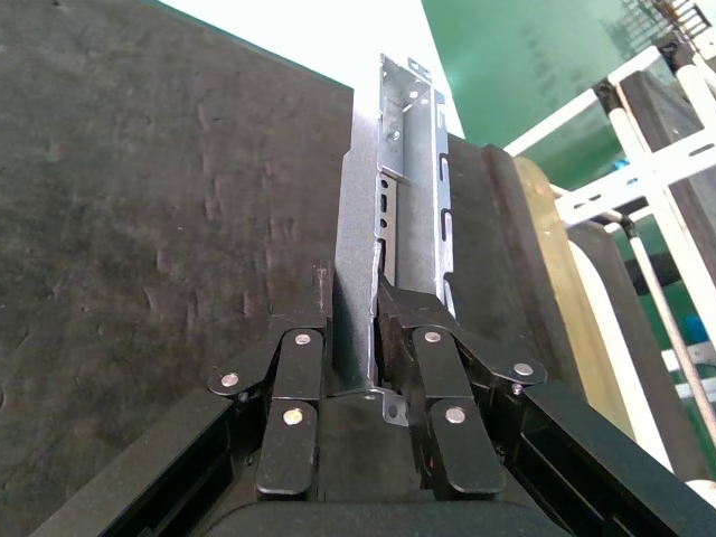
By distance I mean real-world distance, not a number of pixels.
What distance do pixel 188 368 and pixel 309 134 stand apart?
0.12m

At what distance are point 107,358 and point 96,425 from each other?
1.9cm

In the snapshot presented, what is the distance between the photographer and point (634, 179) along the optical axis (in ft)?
1.45

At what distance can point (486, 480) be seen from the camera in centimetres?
7.9

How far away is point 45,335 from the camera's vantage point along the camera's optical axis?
128 mm

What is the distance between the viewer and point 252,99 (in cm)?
20.6

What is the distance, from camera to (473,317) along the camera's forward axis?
0.817ft

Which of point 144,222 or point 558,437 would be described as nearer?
point 558,437

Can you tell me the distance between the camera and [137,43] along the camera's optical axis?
0.18 m

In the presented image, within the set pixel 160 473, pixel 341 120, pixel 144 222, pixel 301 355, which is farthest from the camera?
pixel 341 120

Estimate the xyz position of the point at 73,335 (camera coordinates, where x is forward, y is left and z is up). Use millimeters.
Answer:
(132, 81, -19)

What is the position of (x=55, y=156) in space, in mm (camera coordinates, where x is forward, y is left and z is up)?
(145, 95, 35)

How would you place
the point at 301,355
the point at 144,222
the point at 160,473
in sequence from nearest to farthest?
the point at 160,473 < the point at 301,355 < the point at 144,222

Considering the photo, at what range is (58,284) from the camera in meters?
0.13

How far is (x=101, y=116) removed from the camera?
0.522ft

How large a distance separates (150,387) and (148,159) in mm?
79

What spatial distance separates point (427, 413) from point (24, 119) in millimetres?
147

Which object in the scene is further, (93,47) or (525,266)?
(525,266)

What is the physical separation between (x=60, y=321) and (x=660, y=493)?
5.63 inches

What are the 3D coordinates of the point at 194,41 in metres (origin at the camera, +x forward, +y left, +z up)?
(0.197, 0.068, 0.094)

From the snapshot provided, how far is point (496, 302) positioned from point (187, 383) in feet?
0.57

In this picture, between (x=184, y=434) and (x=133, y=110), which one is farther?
(x=133, y=110)

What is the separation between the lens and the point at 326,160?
22.3cm
